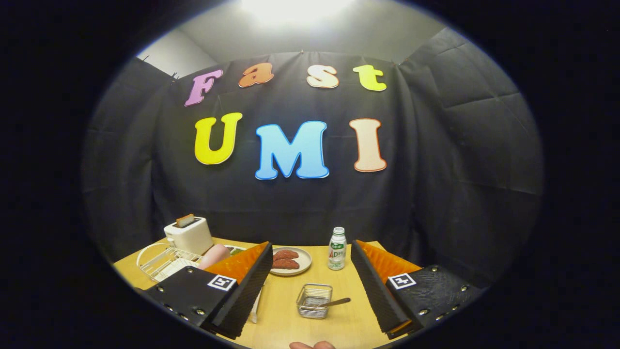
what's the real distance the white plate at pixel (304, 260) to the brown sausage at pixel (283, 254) 8.9 cm
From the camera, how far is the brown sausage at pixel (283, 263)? 50.1 cm
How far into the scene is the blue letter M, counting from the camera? 70.6 cm
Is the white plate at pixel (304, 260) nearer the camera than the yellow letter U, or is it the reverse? the white plate
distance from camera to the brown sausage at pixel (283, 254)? 57.2 cm
